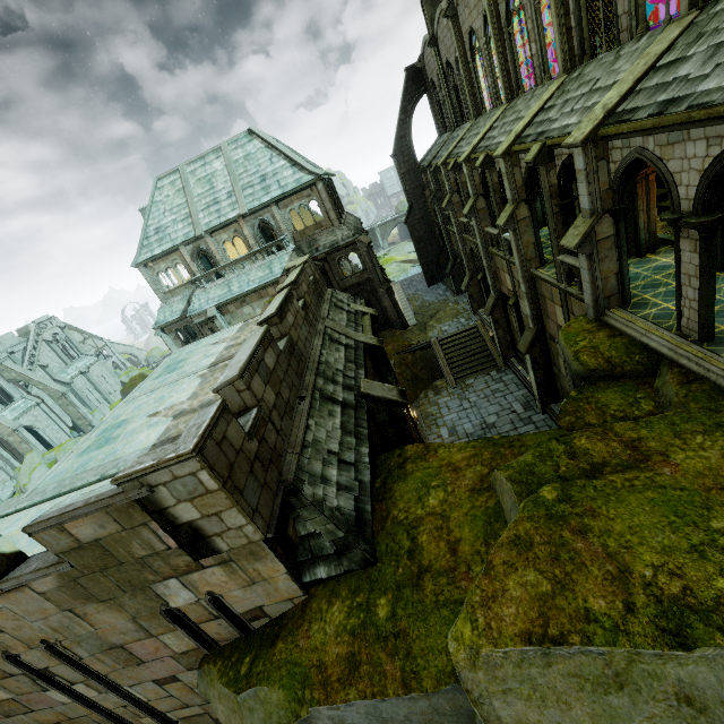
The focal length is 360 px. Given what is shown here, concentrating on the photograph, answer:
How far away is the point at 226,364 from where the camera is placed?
1403 centimetres

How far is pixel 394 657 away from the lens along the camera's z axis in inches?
200

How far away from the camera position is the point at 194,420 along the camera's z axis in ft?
20.0

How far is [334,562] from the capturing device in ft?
21.2

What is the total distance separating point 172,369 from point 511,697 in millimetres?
17063

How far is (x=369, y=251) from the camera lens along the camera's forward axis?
30969mm

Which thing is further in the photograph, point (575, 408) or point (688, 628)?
point (575, 408)

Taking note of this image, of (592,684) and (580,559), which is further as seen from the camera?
(580,559)

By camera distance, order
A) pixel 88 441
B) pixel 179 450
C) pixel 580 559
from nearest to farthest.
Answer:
pixel 580 559 < pixel 179 450 < pixel 88 441

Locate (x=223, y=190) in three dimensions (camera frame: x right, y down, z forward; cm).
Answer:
(-1211, -1498, 3164)

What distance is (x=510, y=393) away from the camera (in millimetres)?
24062

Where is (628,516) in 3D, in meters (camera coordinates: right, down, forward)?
(2.94, 1.71, 4.00)

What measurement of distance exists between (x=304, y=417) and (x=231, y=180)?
3032cm

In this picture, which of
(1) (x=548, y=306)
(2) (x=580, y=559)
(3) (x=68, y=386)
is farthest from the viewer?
(3) (x=68, y=386)

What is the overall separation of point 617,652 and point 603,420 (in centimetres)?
750

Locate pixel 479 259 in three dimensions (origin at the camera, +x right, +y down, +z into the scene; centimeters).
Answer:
(860, -752, 2659)

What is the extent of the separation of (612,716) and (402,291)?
42.1m

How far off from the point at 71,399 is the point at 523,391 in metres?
49.5

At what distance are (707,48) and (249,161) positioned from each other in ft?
102

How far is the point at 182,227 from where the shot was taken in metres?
32.2

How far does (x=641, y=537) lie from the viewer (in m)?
3.77

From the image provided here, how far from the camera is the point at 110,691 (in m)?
7.88

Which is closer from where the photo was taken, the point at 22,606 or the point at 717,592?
the point at 717,592
